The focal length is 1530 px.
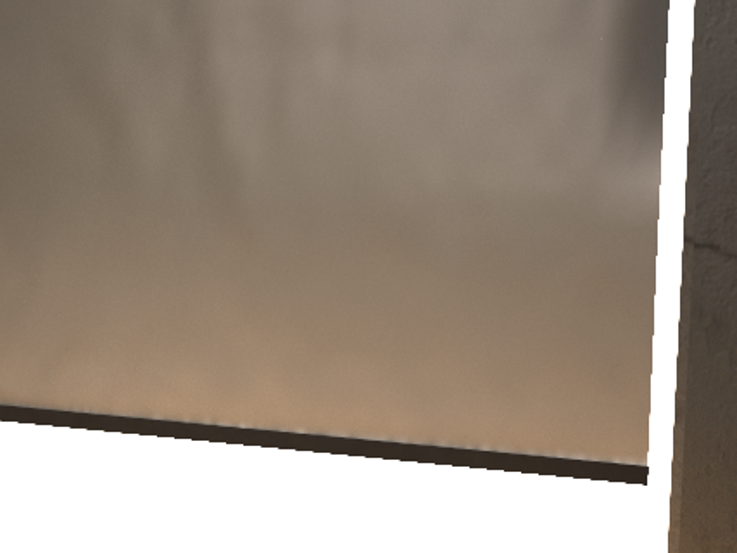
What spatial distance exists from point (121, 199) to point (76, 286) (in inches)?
7.0

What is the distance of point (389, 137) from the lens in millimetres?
2512

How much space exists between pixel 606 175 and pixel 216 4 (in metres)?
0.75

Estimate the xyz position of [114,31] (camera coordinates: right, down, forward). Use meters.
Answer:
(-0.45, -0.44, 2.70)

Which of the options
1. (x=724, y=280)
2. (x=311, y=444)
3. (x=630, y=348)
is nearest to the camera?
(x=724, y=280)

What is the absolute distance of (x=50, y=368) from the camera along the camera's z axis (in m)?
2.73

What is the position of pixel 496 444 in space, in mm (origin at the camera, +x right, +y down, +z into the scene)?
(202, 268, 2446)

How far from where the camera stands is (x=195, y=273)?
2.63 m

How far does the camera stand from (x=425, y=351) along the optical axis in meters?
2.49

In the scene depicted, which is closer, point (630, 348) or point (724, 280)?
point (724, 280)

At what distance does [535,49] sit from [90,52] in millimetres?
817

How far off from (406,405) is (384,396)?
4 cm

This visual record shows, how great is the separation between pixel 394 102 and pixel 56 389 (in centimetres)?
80

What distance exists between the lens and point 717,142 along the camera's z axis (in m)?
2.12

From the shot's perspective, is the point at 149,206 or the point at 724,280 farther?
the point at 149,206

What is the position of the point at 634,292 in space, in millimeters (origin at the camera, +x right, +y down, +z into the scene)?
(408, 25, 2367)

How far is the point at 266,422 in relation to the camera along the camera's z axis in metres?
2.58

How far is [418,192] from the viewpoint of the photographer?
8.17 feet

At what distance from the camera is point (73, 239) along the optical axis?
2.71 m

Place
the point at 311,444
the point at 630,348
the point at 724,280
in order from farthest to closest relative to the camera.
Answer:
1. the point at 311,444
2. the point at 630,348
3. the point at 724,280

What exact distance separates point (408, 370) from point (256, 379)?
0.90 feet

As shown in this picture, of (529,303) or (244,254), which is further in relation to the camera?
(244,254)

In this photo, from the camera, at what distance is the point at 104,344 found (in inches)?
106
